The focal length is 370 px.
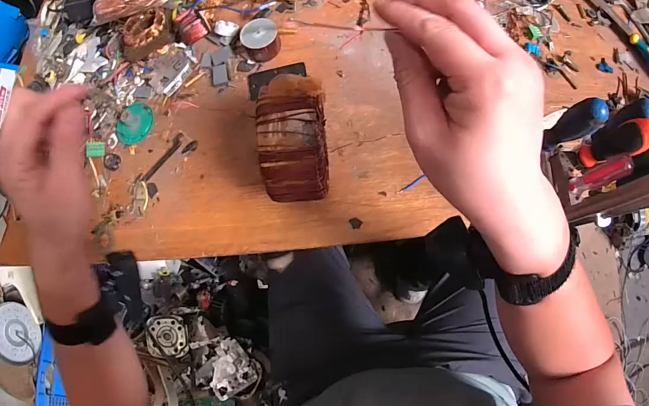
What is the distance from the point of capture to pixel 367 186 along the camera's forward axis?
0.453 metres

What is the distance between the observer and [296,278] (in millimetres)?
656

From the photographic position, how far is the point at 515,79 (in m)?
0.141

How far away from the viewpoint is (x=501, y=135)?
5.81 inches

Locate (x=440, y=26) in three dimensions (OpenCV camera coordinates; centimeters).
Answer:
(5.5, -8.4, 15.4)

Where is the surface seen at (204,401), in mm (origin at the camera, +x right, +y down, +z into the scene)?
(-257, 420, 669)

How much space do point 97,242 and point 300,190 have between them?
0.345 m

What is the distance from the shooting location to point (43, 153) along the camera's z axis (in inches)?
7.17

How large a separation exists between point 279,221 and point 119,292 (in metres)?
0.219

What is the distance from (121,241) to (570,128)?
577mm

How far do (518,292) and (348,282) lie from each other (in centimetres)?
46.6

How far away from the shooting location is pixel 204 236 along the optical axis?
46.0 cm

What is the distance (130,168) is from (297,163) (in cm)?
30.0

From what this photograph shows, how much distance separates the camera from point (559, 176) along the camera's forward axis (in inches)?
13.38

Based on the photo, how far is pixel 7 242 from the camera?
49.8 centimetres

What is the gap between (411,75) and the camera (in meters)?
0.176

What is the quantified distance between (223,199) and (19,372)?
34.42 inches

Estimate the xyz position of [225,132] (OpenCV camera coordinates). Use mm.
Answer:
(-135, -96, 484)
